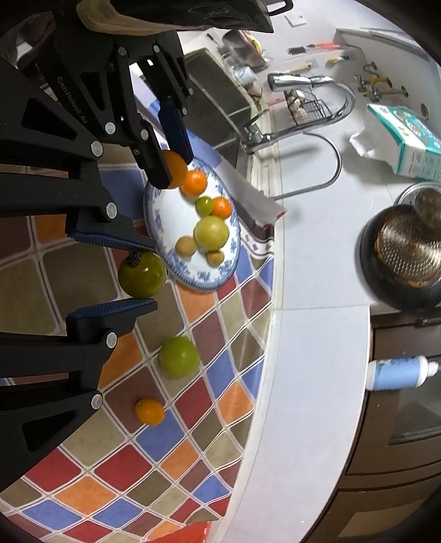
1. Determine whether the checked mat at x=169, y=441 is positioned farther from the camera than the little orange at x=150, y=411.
Yes.
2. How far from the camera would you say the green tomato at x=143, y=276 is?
About 0.110 metres.
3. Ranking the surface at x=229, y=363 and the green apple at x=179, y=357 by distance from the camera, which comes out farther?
The surface at x=229, y=363.
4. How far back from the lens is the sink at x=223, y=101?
About 0.527 metres.
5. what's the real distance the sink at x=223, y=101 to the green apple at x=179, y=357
About 0.744 metres.
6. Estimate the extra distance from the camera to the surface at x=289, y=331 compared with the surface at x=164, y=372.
About 0.144 metres.
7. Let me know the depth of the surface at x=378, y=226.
About 0.302 metres.
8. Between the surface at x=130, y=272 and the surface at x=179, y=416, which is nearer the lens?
The surface at x=130, y=272.
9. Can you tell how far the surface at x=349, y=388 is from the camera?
About 0.266 metres.
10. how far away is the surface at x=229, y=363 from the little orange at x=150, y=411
About 0.197 metres.
